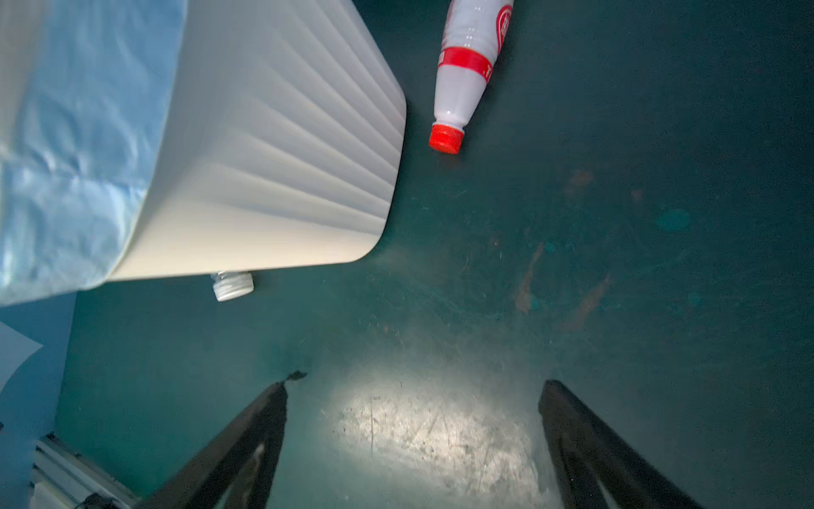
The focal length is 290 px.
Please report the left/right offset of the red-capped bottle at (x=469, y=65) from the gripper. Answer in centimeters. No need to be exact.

right 5cm

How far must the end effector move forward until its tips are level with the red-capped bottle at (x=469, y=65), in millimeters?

~211mm

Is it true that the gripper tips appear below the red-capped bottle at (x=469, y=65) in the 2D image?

yes

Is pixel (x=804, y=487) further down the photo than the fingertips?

yes

